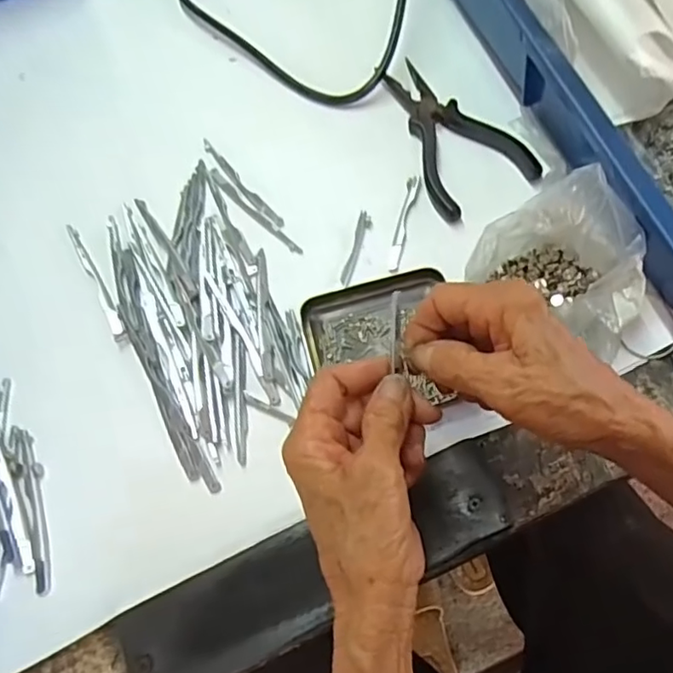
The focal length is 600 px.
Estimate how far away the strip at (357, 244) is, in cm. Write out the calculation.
Edges: (367, 213), (344, 287)
Actual size across the line of sight ≈ 5.4 cm
Size in the image = √((367 − 344)² + (287 − 213)²) = 77 px
Distance = focal length × actual size ÷ size in the image = 600 × 5.4 ÷ 77 = 42.1 cm
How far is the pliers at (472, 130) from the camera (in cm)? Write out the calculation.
Edges: (384, 74), (457, 222)
Actual size across the line of sight ≈ 12.4 cm
Size in the image = √((457 − 384)² + (222 − 74)²) = 165 px
Distance = focal length × actual size ÷ size in the image = 600 × 12.4 ÷ 165 = 45.1 cm
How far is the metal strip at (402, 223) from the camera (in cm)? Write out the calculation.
Edges: (417, 175), (391, 273)
Actual size across the line of sight ≈ 7.1 cm
Size in the image = √((417 − 391)² + (273 − 175)²) = 101 px
Distance = focal length × actual size ÷ size in the image = 600 × 7.1 ÷ 101 = 42.2 cm
